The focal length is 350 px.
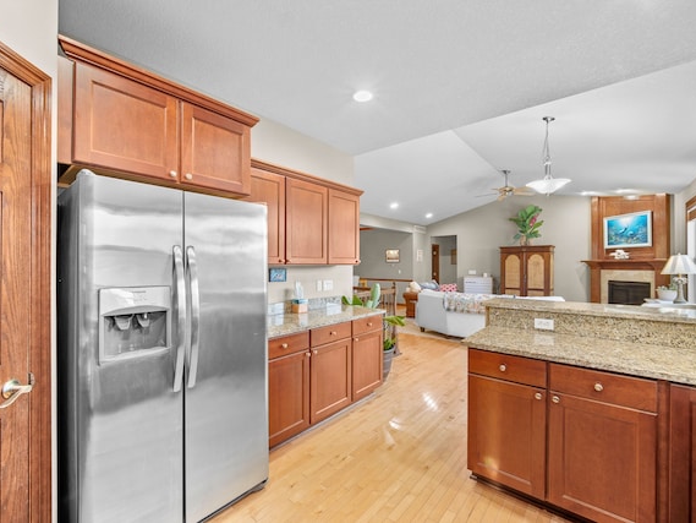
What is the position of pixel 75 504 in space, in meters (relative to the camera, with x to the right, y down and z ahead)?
(-1.14, 1.01, 1.42)

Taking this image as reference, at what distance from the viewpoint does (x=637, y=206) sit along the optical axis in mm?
7667

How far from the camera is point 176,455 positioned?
1655 millimetres

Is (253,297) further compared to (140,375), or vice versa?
(253,297)

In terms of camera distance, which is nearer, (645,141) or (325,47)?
(325,47)

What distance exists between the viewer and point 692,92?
307 centimetres

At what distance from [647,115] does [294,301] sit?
4.07 meters

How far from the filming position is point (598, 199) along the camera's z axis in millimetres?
8358

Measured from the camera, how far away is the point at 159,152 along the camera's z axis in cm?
188

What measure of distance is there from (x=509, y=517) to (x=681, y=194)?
748 cm

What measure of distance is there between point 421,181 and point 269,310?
5303mm

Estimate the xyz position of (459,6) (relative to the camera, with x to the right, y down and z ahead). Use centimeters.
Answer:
(53, -121, 166)

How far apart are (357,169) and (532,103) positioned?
3827 millimetres

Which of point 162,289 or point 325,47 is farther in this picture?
point 325,47

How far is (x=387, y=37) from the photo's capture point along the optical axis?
1892 mm

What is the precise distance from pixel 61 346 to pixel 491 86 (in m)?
2.93

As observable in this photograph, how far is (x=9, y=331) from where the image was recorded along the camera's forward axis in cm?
123

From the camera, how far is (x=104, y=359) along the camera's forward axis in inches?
56.6

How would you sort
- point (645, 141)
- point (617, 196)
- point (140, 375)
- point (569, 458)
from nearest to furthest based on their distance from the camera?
point (140, 375) → point (569, 458) → point (645, 141) → point (617, 196)

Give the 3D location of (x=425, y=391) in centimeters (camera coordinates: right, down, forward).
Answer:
(82, 140, 375)

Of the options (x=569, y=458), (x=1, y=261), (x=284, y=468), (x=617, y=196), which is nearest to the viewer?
(x=1, y=261)

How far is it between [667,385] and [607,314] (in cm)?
63

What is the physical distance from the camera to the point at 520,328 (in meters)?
2.45
